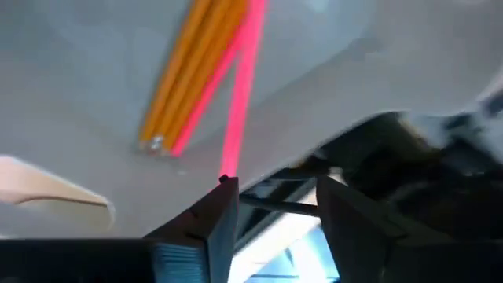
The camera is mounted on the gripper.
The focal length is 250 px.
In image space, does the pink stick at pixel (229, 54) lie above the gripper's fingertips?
Yep.
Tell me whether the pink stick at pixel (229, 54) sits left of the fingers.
Yep.
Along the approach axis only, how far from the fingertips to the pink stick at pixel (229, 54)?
About 0.067 metres.
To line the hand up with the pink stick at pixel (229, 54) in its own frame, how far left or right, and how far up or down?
0.024 metres to the left, 0.052 metres up.
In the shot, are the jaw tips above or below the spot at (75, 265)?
Above.
